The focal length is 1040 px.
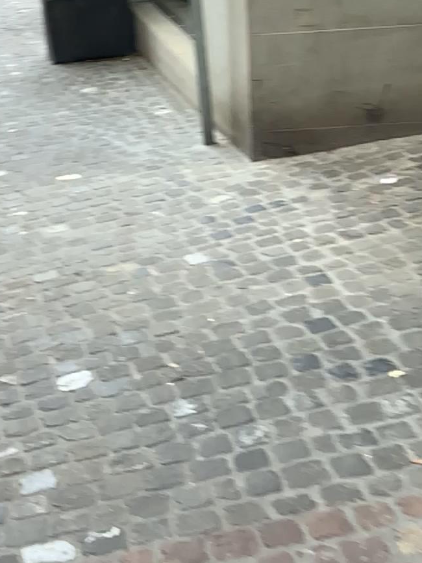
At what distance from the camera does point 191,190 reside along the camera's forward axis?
181 inches

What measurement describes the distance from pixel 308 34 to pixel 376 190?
0.86 m

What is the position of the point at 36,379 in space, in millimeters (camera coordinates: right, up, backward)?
(-523, -293, -3125)

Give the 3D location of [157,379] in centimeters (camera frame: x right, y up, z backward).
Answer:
(-16, -29, -306)

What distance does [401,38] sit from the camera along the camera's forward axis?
4714 millimetres

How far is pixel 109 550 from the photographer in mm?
2379

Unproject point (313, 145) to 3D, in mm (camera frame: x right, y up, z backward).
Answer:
(489, 645, -4911)

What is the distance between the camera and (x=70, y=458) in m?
2.73

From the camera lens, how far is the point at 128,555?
236 cm

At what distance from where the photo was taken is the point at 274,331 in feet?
10.6

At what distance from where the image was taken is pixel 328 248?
3.79 m

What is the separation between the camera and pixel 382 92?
4835mm

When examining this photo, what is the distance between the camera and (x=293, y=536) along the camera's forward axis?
2.36 metres
